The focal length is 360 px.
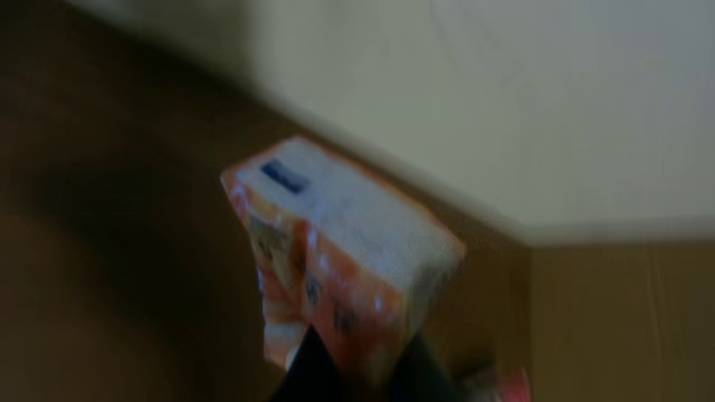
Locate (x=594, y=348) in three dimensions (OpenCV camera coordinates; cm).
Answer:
(38.8, 24.1, 57.8)

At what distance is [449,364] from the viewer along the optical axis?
0.43 metres

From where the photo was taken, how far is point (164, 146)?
0.22 metres

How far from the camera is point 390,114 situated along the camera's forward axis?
0.27 metres

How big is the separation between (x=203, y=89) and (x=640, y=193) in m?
0.44

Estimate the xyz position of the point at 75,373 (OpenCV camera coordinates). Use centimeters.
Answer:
(-13.7, 8.6, 17.6)

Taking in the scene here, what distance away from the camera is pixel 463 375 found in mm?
450

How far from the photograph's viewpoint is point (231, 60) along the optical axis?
0.23 meters

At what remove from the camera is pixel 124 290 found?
7.71 inches

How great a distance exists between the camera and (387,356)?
0.07 m

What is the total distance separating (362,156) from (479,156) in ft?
0.35

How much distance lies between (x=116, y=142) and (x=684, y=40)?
0.992 ft

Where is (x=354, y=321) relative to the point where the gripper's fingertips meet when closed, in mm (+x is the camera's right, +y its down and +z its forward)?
(0, -13, -30)

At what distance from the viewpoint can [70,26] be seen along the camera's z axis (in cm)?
19.3

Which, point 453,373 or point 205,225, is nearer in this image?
point 205,225

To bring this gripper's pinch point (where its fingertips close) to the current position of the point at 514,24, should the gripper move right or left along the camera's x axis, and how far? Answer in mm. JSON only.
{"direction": "right", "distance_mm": 78}

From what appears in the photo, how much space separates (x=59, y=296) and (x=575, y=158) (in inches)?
14.66

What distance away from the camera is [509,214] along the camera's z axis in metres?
0.51

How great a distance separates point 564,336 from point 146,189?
2.180 ft

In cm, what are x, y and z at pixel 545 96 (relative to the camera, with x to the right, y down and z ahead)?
(12.2, -6.6, 23.0)

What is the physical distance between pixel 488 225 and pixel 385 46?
0.43m

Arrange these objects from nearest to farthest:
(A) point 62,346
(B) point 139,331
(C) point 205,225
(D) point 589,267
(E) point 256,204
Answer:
(E) point 256,204, (A) point 62,346, (B) point 139,331, (C) point 205,225, (D) point 589,267

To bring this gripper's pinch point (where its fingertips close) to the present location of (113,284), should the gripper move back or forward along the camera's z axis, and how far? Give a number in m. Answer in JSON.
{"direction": "forward", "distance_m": 0.098}

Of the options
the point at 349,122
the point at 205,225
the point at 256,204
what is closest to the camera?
the point at 256,204

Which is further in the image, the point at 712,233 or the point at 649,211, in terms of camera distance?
the point at 712,233

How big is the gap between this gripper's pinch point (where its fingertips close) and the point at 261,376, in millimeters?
189

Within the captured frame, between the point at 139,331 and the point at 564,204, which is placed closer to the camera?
the point at 139,331
